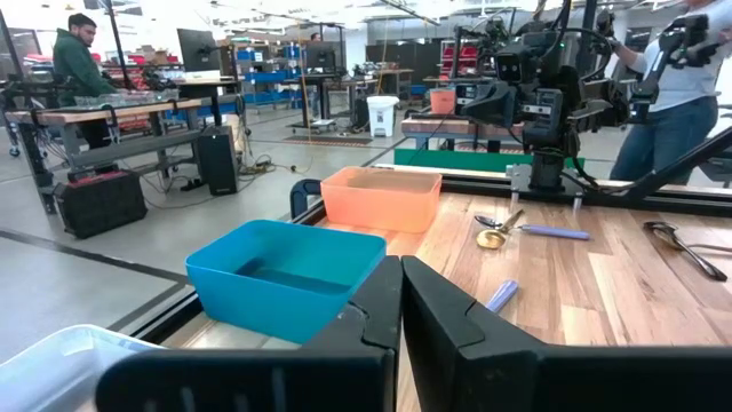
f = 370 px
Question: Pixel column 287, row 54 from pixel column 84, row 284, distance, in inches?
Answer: 157.2in

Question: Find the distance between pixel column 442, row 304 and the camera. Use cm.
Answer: 7.3cm

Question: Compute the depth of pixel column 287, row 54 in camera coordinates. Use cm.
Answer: 509.0cm

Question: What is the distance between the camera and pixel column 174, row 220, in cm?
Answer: 291.7cm

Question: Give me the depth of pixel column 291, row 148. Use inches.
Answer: 197.2in

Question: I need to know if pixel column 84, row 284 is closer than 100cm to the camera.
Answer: no

